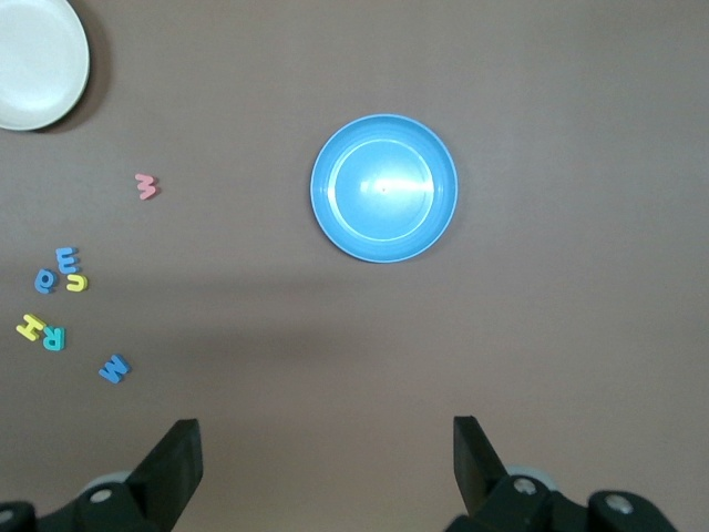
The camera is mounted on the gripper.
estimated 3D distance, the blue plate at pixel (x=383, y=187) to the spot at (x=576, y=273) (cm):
30
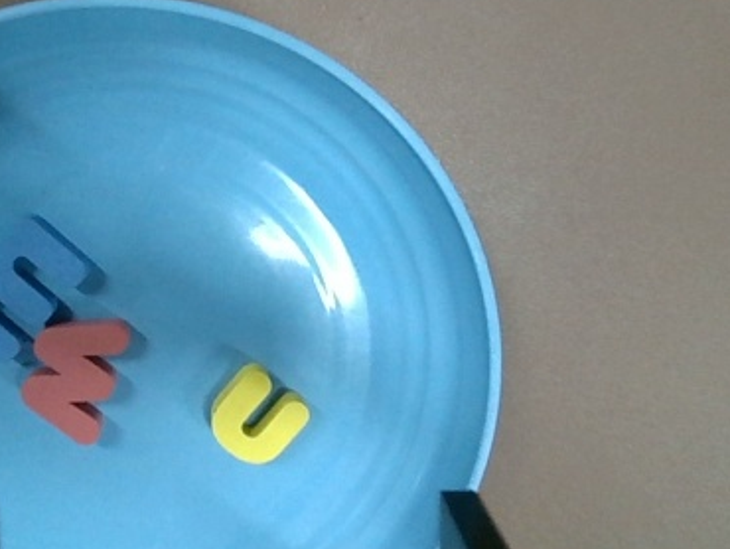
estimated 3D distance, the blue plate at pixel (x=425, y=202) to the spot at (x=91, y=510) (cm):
13
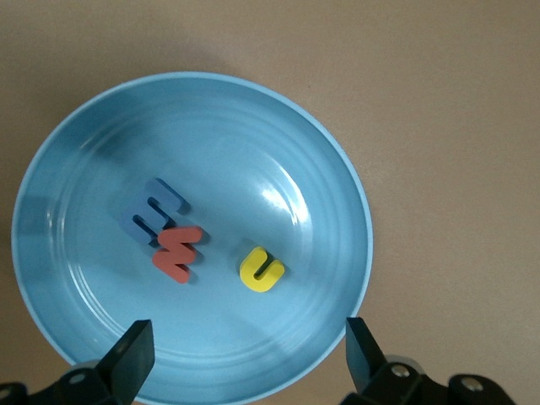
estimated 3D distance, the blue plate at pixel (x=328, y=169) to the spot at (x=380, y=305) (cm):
11
